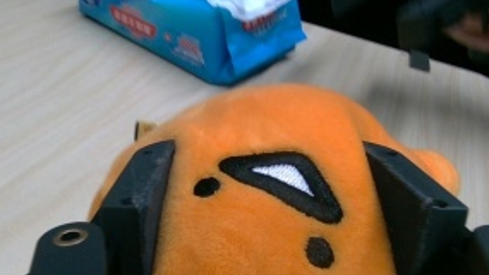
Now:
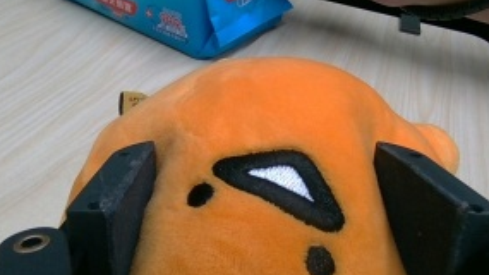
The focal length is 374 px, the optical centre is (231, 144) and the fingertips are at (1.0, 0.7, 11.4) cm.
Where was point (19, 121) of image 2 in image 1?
[36, 138]
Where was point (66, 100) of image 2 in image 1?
[82, 119]
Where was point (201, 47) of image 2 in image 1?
[217, 73]
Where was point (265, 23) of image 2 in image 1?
[279, 52]
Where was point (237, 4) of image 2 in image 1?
[254, 33]
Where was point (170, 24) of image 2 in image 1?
[188, 49]
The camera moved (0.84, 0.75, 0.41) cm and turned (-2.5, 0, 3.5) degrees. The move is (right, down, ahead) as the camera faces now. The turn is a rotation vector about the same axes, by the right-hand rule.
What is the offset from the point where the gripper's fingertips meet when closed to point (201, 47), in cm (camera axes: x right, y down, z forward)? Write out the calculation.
Match in image 1: (217, 73)
Lens distortion: small
With the camera's turn undone = (217, 73) rotated by (2.5, 0, -3.5) degrees = (212, 57)
Parallax in x = 212 − 201 = 11 px
Pixels from centre = 212 − 231 = -19 px
Depth = (focal length × move right − pixels from centre × move ahead) ÷ parallax = (374 × 0.84 − (-19) × 0.41) ÷ 11 = (314.16 − (-7.79)) ÷ 11 = 321.95 ÷ 11 = 29.3 cm
Right of the camera = (x − centre x) × depth ÷ focal length = (201 − 231) × 29.3 ÷ 374 = -2.4 cm
Down from the camera = (y − centre y) × depth ÷ focal length = (47 − 144) × 29.3 ÷ 374 = -7.6 cm
Offset = (right, down, depth) − fingertips = (-2.4, -7.6, 29.3) − (1.0, 0.7, 11.4) = (-3.4, -8.3, 17.9) cm
Would closing now pinch that exact spot? no
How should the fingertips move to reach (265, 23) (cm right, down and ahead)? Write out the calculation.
Match in image 1: (279, 52)
Lens distortion: small
With the camera's turn undone = (279, 52) rotated by (2.5, 0, -3.5) degrees = (273, 32)
Parallax in y = 32 − 23 = 9 px, too small to triangulate
Estimated depth ≈ 32.9 cm
Right of the camera = (x − centre x) × depth ÷ focal length = (265 − 231) × 32.9 ÷ 374 = 3.0 cm
Down from the camera = (y − centre y) × depth ÷ focal length = (23 − 144) × 32.9 ÷ 374 = -10.6 cm
Offset = (right, down, depth) − fingertips = (3.0, -10.6, 32.9) − (1.0, 0.7, 11.4) = (2.0, -11.3, 21.5) cm
Would closing now pinch that exact spot? no
